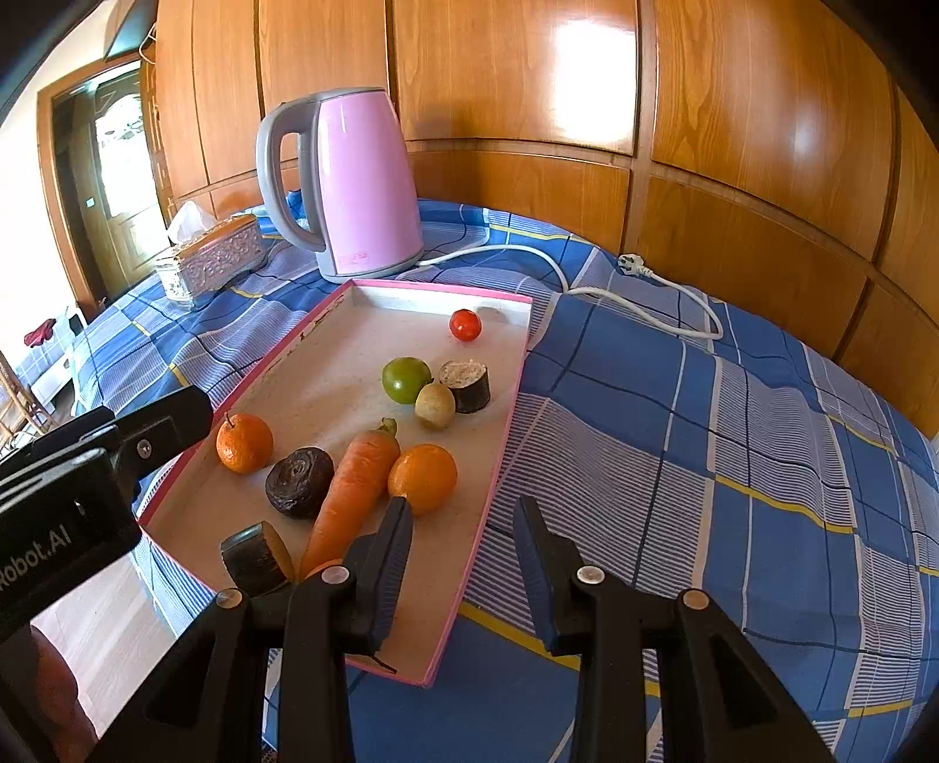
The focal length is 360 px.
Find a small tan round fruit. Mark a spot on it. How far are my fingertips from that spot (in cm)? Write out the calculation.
Where the fingertips would meet: pixel (465, 509), depth ≈ 12.9 cm
Small tan round fruit: pixel (435, 406), depth ≈ 22.2 cm
Forward = object depth - fingertip depth = 22.2 - 12.9 = 9.3 cm
Right of the fingertips ≈ -1.8 cm
Down from the fingertips ≈ -3.9 cm
Total distance = sqrt(forward^2 + right^2 + down^2) = sqrt(9.3^2 + (-1.8)^2 + (-3.9)^2) = 10.2 cm
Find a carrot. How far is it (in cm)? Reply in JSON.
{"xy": [373, 451], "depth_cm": 18.8}
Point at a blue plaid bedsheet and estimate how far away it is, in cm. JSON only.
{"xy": [735, 467], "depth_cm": 21.2}
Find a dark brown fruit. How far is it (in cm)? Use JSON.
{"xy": [298, 480], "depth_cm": 17.7}
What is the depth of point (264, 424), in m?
0.205
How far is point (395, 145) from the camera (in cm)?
32.3
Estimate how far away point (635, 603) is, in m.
0.064
